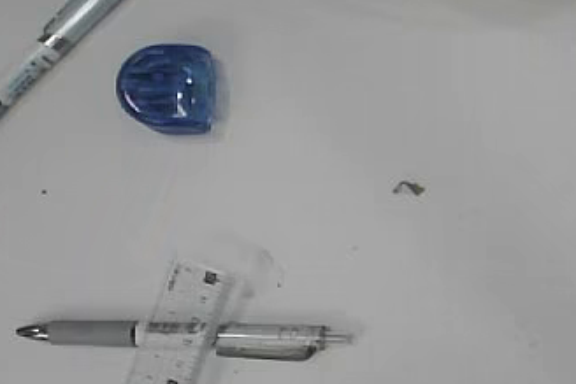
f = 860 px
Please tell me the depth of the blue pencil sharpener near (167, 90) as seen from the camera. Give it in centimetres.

37.5 cm.

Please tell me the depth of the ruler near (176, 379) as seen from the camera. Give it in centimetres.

37.7 cm.

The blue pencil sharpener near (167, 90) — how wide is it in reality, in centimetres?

4.2 cm.

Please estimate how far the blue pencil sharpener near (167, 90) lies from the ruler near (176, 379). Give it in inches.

5.0 in.

